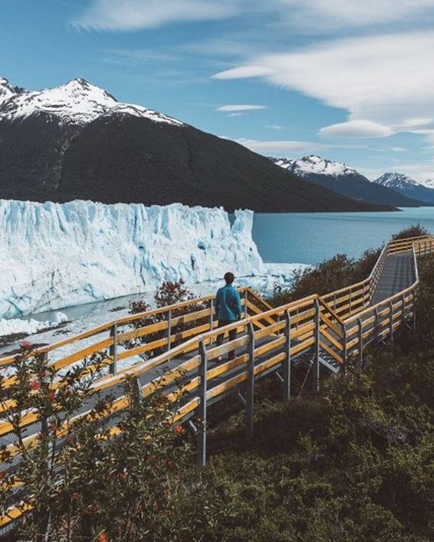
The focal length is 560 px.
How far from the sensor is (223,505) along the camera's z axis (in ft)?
18.0

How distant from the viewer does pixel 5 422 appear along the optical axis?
4.88m

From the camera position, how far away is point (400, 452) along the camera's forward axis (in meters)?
7.33

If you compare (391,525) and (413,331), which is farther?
(413,331)

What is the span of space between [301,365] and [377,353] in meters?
2.72

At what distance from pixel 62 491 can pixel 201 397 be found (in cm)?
386

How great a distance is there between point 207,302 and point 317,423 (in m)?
7.39

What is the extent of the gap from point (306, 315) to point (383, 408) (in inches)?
107

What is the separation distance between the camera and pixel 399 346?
14.9 metres

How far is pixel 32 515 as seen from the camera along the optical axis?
12.8ft

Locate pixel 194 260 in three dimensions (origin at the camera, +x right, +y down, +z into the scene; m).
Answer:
(-2.25, -1.01, 54.93)

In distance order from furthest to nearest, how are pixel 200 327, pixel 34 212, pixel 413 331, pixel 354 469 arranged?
pixel 34 212 → pixel 413 331 → pixel 200 327 → pixel 354 469

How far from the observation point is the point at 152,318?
21925 millimetres

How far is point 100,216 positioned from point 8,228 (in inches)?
379

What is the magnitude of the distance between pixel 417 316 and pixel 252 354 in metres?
9.62

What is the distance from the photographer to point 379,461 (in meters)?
7.28

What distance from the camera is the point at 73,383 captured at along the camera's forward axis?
434cm

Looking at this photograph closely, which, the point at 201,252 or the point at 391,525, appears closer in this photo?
the point at 391,525

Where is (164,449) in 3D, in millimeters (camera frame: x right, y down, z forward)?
(-382, 1289, 4068)

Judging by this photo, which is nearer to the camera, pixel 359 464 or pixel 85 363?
pixel 85 363

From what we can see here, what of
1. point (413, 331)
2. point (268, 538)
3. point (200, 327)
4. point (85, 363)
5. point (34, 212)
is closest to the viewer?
point (85, 363)

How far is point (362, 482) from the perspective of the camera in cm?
692

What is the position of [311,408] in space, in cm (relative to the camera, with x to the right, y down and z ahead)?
(152, 221, 898)
